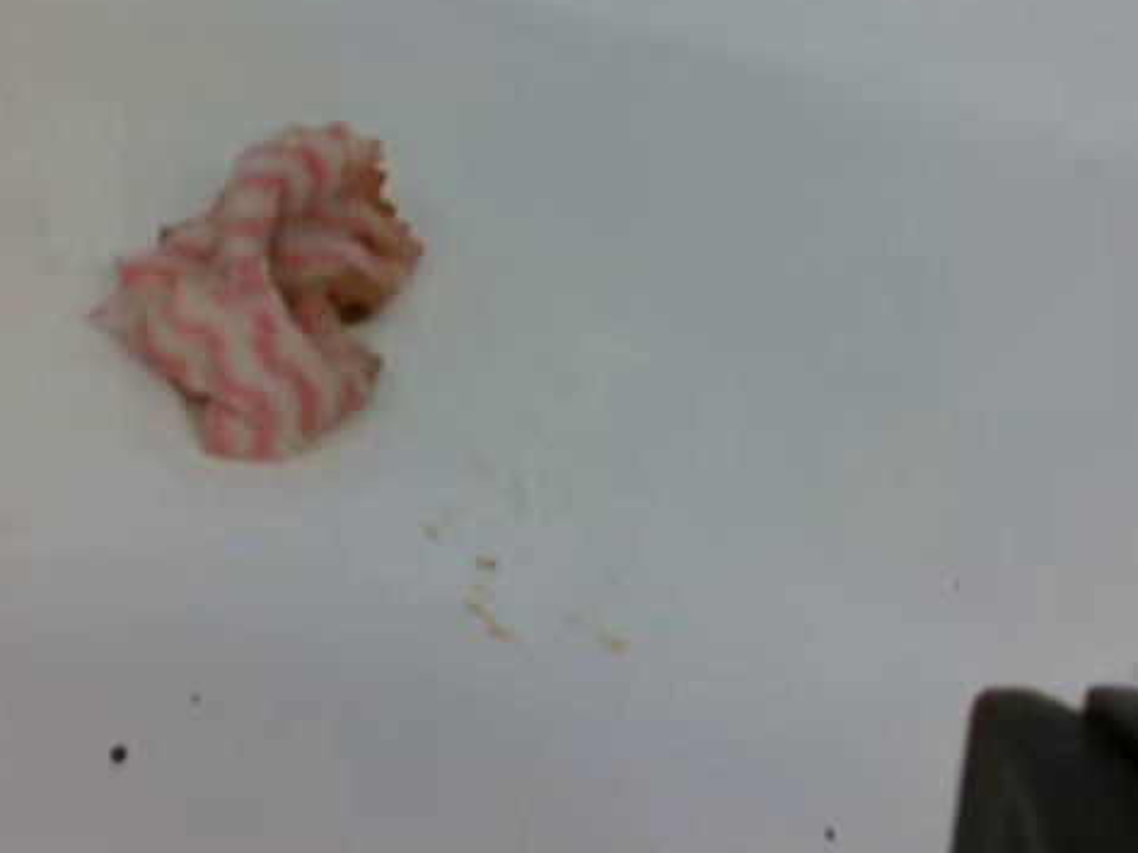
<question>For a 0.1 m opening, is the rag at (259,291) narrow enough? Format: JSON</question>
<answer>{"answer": true}</answer>
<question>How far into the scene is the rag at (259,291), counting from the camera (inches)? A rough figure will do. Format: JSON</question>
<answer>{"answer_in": 15}</answer>
